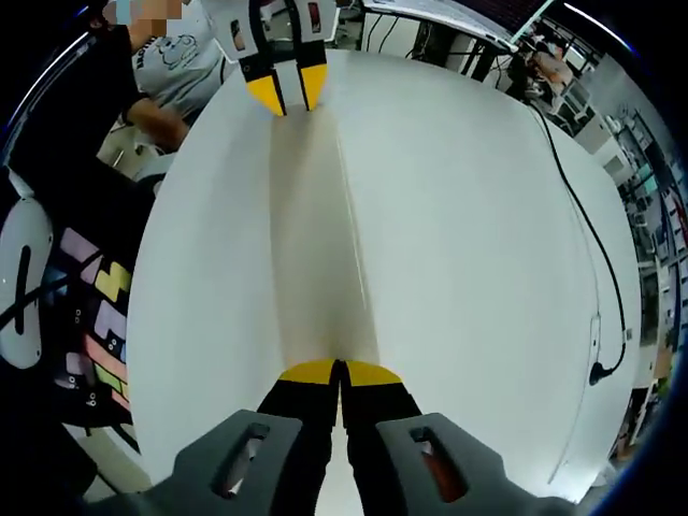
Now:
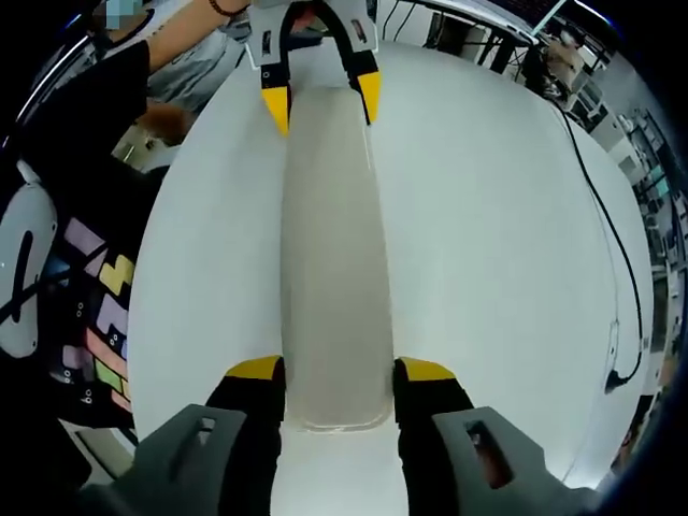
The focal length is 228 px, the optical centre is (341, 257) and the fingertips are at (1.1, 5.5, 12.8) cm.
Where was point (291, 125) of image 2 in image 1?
[280, 134]
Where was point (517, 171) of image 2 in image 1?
[492, 174]
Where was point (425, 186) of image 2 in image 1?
[398, 189]
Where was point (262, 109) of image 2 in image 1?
[253, 116]
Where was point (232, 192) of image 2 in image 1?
[226, 198]
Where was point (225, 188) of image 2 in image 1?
[219, 194]
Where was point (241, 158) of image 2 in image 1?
[234, 165]
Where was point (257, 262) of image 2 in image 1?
[249, 265]
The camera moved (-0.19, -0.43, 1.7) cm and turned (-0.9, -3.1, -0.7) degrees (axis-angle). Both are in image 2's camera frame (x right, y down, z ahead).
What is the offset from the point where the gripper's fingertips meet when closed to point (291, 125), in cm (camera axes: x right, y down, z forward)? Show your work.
Match in image 1: (280, 134)
Lens distortion: too large to triangulate
Depth ≈ 13.8 cm
Right of the camera ≈ -3.5 cm
Down from the camera ≈ -9.3 cm
Offset = (right, down, depth) − fingertips = (-3.5, -9.3, 13.8) − (1.1, 5.5, 12.8) = (-4.6, -14.8, 1.0) cm
If I closed now, would that point be between the fingertips? no
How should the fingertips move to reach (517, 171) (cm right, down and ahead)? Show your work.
Match in image 1: (492, 174)
Lens distortion: too large to triangulate
Depth ≈ 17.2 cm
Right of the camera ≈ 18.4 cm
Down from the camera ≈ -9.0 cm
Offset = (right, down, depth) − fingertips = (18.4, -9.0, 17.2) − (1.1, 5.5, 12.8) = (17.3, -14.5, 4.4) cm
If I closed now, would that point be between the fingertips? no
